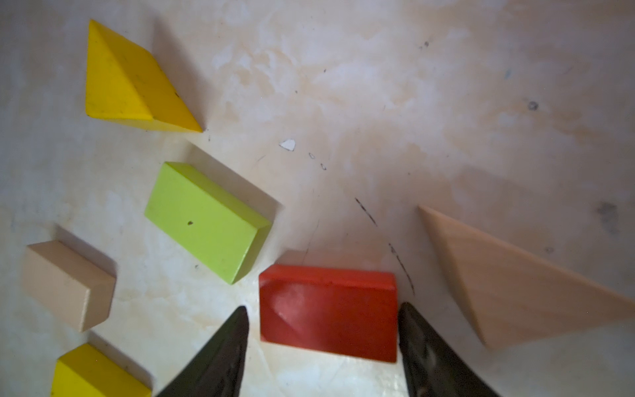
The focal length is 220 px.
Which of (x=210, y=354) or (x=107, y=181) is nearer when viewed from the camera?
(x=210, y=354)

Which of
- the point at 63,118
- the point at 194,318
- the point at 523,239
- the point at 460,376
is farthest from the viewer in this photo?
the point at 63,118

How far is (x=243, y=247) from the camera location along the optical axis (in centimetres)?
10.1

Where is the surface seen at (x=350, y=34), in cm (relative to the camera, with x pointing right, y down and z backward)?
(1.4, -6.8, -10.0)

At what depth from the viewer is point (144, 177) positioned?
0.441ft

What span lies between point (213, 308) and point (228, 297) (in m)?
0.01

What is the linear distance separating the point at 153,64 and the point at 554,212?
0.20 metres

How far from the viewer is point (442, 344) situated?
77 millimetres

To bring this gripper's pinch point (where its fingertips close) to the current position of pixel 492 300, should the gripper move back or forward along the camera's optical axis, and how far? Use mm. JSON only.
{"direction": "back", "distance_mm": 31}

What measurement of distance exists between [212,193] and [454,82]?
0.380ft

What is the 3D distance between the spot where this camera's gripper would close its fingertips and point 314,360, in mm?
31

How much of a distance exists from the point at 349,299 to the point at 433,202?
52 millimetres

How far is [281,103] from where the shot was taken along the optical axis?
11.0 centimetres

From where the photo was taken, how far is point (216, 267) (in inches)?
4.16

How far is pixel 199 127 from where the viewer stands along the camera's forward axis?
0.12 metres

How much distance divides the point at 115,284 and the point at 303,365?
0.428ft

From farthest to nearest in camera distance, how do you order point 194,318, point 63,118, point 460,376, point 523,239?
point 63,118 > point 194,318 > point 523,239 > point 460,376

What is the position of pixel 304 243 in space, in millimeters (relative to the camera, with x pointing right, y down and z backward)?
(-7, 22, -110)

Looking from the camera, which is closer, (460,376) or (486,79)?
(460,376)

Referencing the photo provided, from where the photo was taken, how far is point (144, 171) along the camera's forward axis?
0.13 meters

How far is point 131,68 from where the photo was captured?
102 millimetres

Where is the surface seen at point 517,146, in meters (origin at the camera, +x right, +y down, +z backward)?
(0.077, -0.018, -0.086)

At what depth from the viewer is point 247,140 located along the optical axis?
11.5cm

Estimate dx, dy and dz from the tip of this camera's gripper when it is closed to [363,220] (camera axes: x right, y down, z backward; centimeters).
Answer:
(2.0, -4.0, -0.7)

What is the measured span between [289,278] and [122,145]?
0.13 meters

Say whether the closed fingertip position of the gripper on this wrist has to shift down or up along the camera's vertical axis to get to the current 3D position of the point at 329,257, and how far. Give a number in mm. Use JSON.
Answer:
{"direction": "up", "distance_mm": 23}
